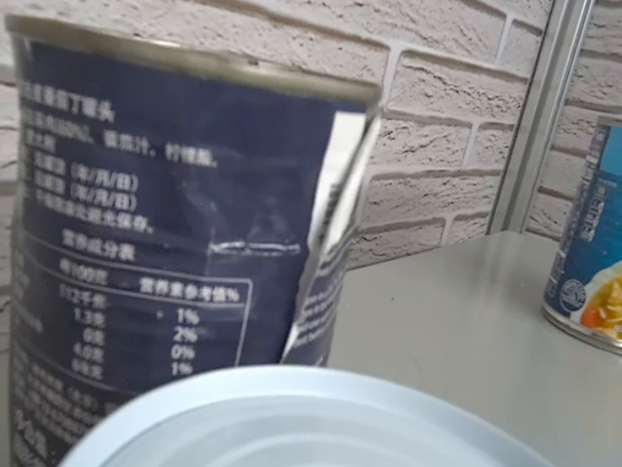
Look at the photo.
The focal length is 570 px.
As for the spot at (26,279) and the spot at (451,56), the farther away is the spot at (451,56).
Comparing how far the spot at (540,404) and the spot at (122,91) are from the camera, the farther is the spot at (540,404).
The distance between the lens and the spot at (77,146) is 96 mm.
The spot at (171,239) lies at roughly 98 mm from the camera.
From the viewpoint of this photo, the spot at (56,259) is 101 mm away.
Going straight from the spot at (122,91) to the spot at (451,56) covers 471 mm.
